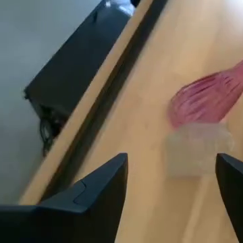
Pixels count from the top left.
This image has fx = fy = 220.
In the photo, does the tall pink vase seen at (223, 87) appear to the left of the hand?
No
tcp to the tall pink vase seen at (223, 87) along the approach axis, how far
121 mm
